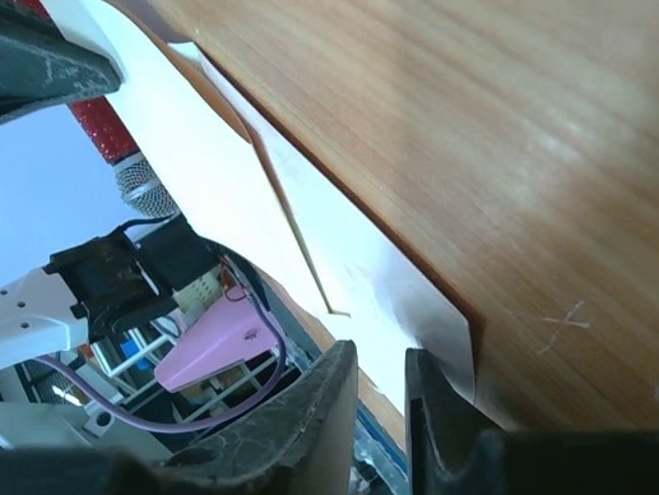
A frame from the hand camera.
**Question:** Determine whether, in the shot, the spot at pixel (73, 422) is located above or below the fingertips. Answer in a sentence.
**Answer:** In the shot, the spot at pixel (73, 422) is below the fingertips.

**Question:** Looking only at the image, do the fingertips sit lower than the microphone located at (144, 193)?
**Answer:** Yes.

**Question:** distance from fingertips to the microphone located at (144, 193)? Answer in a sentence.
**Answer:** The distance separating the microphone located at (144, 193) from the fingertips is 313 mm.

